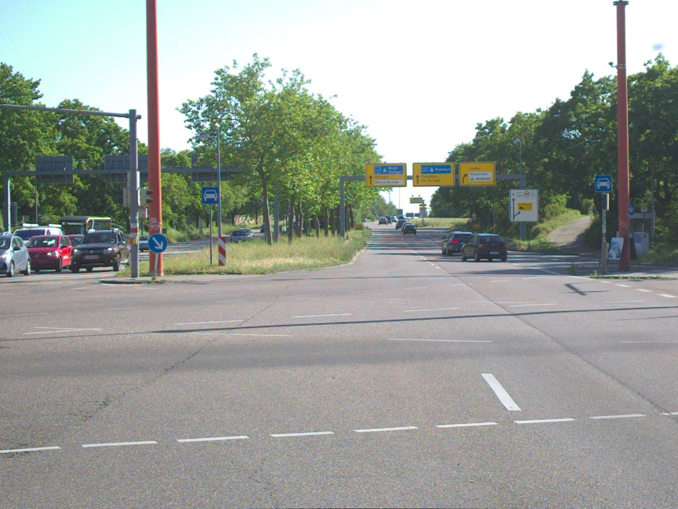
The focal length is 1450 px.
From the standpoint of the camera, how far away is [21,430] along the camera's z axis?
37.4ft

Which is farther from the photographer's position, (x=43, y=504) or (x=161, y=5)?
(x=161, y=5)

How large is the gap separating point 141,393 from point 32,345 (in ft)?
19.6

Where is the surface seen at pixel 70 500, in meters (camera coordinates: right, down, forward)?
(-1.57, 1.42, 8.50)

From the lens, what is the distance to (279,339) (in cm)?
2039

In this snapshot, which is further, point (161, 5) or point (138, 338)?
point (161, 5)

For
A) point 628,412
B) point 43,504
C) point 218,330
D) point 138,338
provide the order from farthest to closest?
point 218,330, point 138,338, point 628,412, point 43,504

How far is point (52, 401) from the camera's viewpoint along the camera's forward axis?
519 inches

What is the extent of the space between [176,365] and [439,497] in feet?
27.4

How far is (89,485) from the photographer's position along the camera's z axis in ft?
29.9

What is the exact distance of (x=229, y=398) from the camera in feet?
44.2

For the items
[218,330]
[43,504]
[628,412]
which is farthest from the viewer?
[218,330]

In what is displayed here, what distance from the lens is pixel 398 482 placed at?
29.8 ft

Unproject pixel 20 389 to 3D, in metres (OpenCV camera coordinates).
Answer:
(-3.09, 1.30, 14.14)

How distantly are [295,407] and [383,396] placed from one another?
1.15m

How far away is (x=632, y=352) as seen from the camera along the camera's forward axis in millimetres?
18334

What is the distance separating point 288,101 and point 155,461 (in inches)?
2784

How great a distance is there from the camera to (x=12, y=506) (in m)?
8.31

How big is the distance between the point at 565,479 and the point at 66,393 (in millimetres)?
6206

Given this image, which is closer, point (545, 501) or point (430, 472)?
point (545, 501)

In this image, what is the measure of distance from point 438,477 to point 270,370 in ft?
22.4

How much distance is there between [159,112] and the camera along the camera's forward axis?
1888 inches

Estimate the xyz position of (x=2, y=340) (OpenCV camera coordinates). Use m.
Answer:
(-4.61, 1.17, 19.98)
